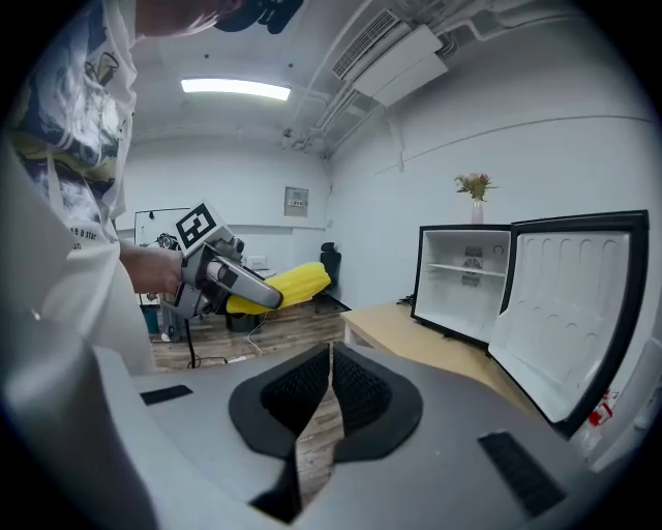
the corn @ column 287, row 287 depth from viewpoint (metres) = 0.20
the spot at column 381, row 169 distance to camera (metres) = 1.72
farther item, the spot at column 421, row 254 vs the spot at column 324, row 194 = spot at column 324, row 194
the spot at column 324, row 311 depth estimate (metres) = 2.60
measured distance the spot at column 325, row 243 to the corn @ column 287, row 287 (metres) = 2.75
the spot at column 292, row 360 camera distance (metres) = 0.08
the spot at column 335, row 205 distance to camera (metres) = 2.74
